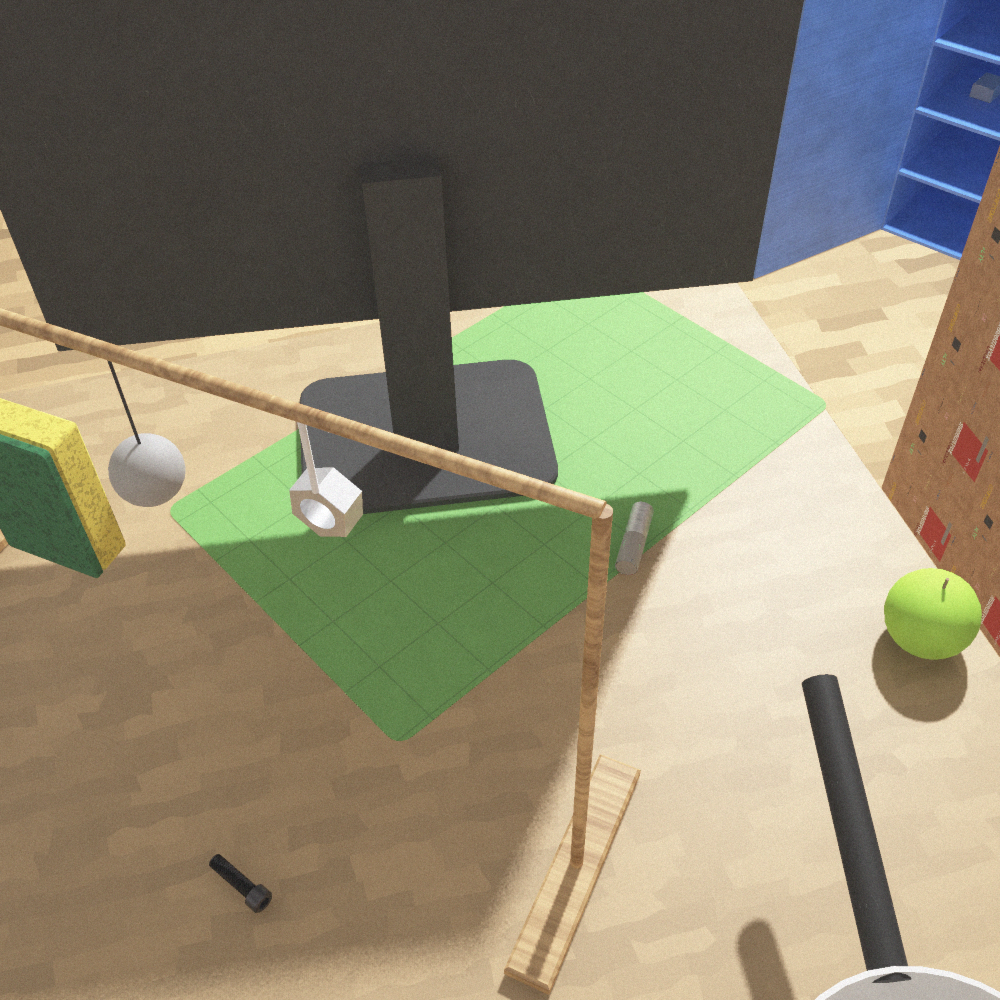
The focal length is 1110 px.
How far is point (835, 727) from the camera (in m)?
0.66
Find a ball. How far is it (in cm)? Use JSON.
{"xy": [146, 470], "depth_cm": 58.2}
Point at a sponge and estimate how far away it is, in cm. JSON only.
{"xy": [53, 493], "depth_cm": 61.1}
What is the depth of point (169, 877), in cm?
72.8
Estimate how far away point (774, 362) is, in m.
1.06
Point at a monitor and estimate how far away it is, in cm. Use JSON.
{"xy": [386, 184], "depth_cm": 77.1}
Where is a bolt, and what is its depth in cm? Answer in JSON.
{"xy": [242, 884], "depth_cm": 71.1}
